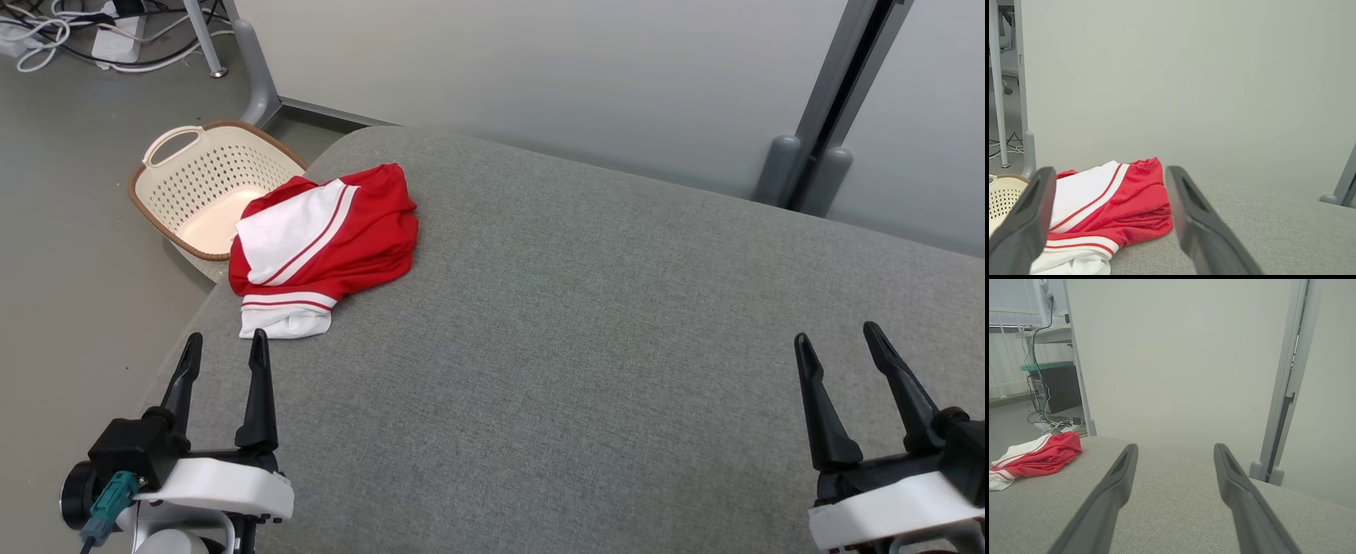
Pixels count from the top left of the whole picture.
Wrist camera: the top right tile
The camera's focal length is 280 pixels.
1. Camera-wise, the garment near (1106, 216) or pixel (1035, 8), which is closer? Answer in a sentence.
Between the garment near (1106, 216) and pixel (1035, 8), the one that comes first in depth is the garment near (1106, 216).
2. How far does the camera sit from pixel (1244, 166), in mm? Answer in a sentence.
The depth of pixel (1244, 166) is 848 mm.
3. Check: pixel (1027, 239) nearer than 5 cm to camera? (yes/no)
No
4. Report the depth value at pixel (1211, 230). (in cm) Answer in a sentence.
Pixel (1211, 230) appears at a camera distance of 8 cm.
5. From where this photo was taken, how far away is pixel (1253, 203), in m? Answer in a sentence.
In this image, the depth of pixel (1253, 203) is roughly 0.46 m.
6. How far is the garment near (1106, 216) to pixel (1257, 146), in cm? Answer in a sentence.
In the real scene, the garment near (1106, 216) and pixel (1257, 146) are separated by 60 cm, point to point.
